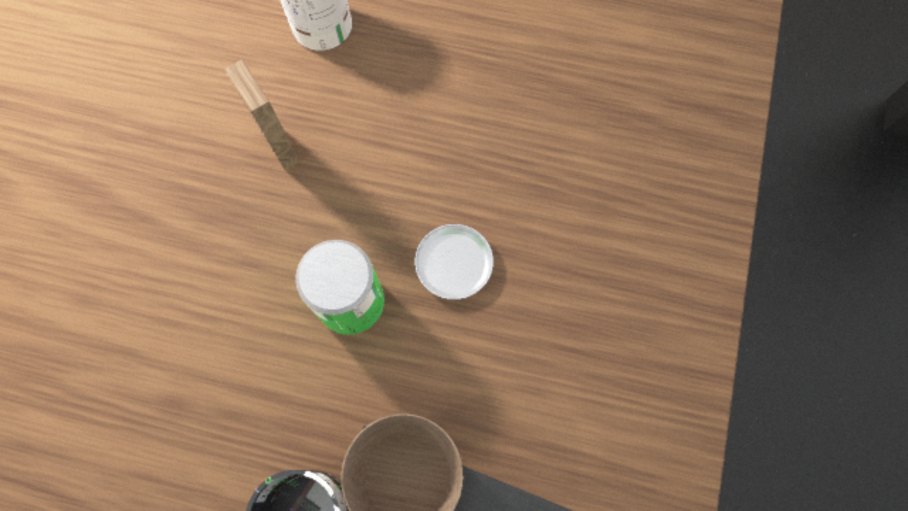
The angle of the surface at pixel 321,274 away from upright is 90 deg.
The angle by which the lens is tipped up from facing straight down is 17 deg.
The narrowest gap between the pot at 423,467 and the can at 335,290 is 3.9 inches.
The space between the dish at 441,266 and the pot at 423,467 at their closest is 5.4 inches.
